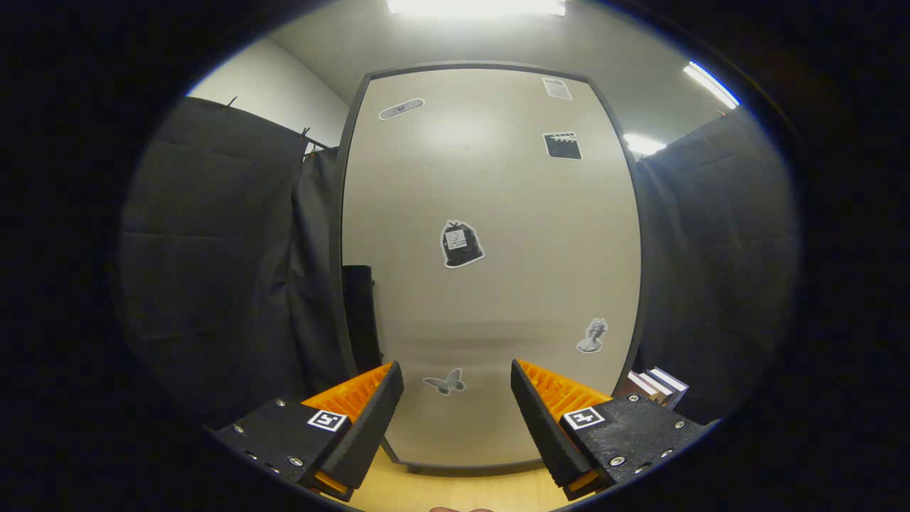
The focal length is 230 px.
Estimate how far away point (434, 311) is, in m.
0.229
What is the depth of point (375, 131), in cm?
22.4
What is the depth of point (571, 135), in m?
0.211
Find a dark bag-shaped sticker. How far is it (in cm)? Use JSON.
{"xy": [459, 242], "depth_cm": 22.4}
